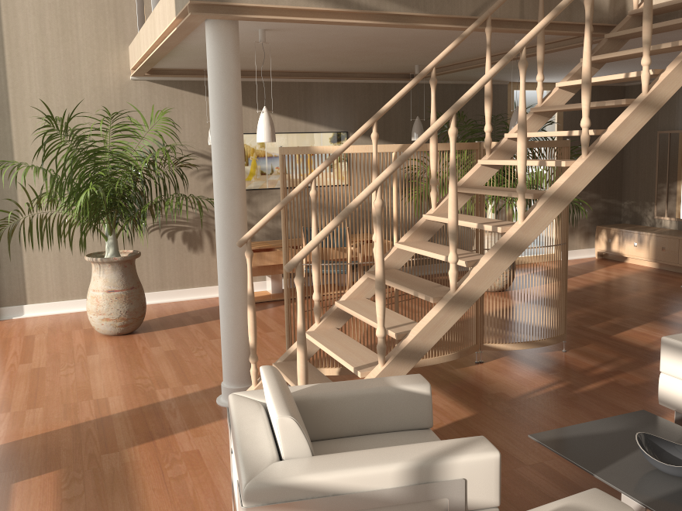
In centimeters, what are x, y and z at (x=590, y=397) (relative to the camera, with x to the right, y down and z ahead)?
(160, 91, 442)

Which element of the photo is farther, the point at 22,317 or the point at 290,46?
the point at 22,317

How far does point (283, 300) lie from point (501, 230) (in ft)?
13.4

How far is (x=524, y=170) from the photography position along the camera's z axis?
3.62m

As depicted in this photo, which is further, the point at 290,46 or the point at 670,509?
the point at 290,46

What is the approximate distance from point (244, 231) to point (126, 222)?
2.25 m

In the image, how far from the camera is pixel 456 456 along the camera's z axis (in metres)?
2.37

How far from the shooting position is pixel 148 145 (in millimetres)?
6114

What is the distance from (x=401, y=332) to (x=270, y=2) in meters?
2.09

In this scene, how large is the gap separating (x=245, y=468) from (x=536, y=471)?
1771 millimetres

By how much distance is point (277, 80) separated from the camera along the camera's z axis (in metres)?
7.63

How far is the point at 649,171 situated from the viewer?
30.4 feet

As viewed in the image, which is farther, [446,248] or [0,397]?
[0,397]

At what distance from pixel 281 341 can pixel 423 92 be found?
157 inches

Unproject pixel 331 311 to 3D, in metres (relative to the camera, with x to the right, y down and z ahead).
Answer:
(-0.06, 0.35, 4.33)

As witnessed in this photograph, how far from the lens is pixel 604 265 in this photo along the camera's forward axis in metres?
8.98

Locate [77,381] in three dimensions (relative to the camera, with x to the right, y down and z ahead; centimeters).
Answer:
(-190, 91, 499)

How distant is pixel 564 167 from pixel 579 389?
1.63 meters

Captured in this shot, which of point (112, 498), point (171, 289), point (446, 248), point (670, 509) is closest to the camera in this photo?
point (670, 509)

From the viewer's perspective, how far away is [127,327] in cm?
612

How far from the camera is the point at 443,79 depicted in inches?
322

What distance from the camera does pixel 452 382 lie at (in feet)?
15.7

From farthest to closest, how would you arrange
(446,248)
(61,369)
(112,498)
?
1. (61,369)
2. (446,248)
3. (112,498)
